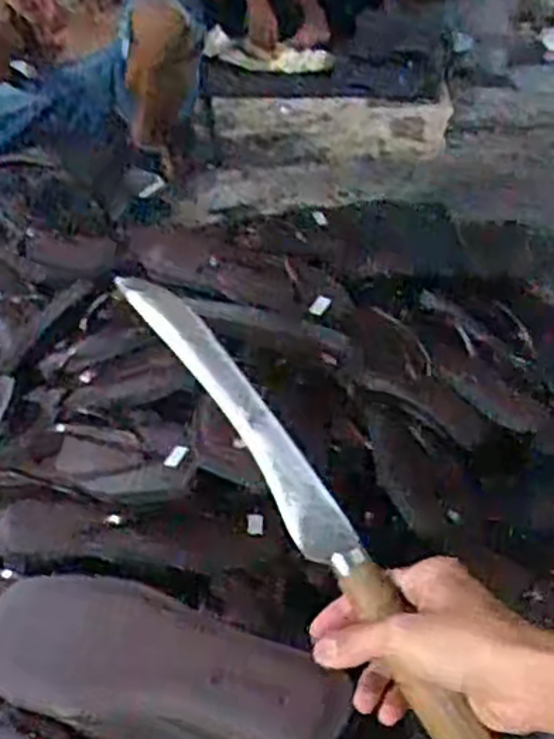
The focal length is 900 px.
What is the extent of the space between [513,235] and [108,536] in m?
0.453

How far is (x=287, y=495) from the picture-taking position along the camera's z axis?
513 millimetres

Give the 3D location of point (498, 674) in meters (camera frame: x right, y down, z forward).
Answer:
(0.109, 0.150, 0.422)

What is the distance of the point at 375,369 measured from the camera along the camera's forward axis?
0.867 m

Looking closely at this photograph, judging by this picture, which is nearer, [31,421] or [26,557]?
[26,557]

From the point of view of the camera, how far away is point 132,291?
0.563m

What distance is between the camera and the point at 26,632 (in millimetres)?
538

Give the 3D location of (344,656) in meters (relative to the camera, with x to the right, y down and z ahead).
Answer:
(0.036, 0.154, 0.468)

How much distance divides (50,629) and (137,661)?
59 mm

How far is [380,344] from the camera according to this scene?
89.5cm

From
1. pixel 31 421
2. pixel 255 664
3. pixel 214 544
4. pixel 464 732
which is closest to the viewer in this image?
pixel 464 732

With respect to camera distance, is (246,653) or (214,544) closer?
(246,653)

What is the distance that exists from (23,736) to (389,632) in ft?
0.754

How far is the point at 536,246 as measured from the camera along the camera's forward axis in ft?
2.556

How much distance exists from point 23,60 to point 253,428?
1.626 metres

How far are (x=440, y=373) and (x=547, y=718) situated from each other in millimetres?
480

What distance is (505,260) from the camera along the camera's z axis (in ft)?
2.730

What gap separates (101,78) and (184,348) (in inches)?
51.27

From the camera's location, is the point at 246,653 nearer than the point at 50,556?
Yes

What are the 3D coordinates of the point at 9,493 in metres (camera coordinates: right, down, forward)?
(-0.247, 0.119, 0.866)

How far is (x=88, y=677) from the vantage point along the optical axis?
1.690 feet

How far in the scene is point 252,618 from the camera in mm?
802

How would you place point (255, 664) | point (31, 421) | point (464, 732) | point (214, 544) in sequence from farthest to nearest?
point (31, 421)
point (214, 544)
point (255, 664)
point (464, 732)
